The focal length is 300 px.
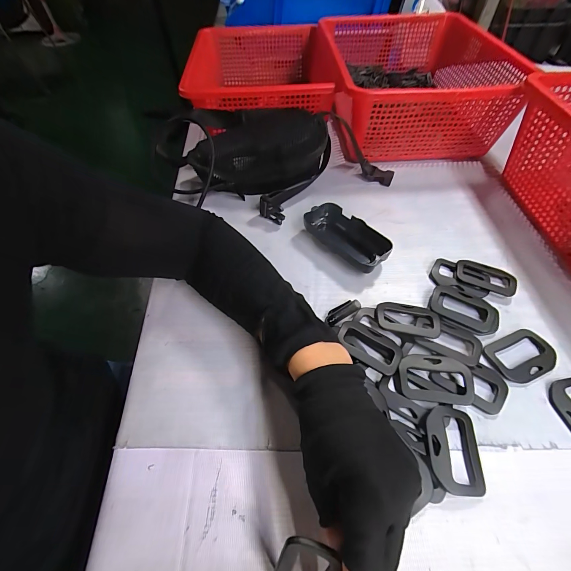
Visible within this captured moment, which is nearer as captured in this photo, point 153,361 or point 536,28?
point 153,361

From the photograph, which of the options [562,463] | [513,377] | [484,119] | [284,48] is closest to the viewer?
[562,463]

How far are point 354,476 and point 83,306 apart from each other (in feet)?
4.249

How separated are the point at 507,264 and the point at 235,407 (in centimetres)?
34.8

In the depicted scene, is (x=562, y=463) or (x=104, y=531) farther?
(x=562, y=463)

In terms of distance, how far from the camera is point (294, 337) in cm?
22.6

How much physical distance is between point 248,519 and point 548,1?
1.130 metres

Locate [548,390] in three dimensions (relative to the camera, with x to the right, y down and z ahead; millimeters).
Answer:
(232, 93, 268)

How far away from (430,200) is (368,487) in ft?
1.300

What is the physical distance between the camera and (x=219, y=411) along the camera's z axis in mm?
262

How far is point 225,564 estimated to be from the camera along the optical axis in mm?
205

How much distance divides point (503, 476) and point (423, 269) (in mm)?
207

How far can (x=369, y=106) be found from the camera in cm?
39.8

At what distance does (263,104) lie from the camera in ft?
1.460

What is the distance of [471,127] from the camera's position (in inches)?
17.49

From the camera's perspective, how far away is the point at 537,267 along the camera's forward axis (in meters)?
0.357

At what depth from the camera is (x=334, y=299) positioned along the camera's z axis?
329 mm

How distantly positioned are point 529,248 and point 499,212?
7.0 cm

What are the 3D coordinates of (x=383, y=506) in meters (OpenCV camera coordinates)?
(0.050, 0.113, 0.156)

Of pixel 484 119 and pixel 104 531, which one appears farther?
pixel 484 119

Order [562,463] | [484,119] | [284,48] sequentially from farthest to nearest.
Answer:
[284,48] → [484,119] → [562,463]

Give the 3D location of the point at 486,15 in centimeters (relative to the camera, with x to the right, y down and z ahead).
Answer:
(44.3, -59.4, 66.8)

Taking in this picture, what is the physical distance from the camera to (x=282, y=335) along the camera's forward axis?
0.229 m
